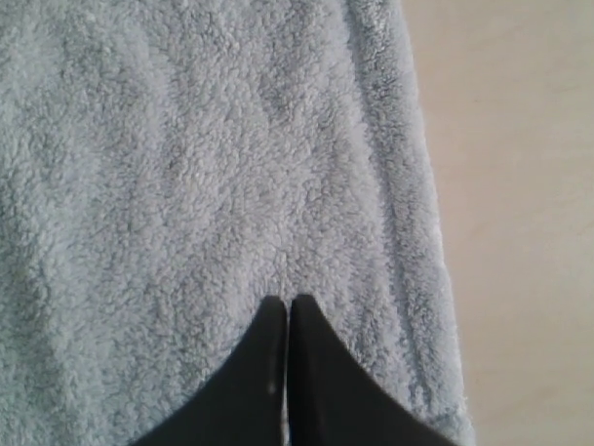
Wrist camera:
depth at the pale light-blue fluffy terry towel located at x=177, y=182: 164 millimetres
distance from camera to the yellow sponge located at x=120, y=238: no yellow sponge visible
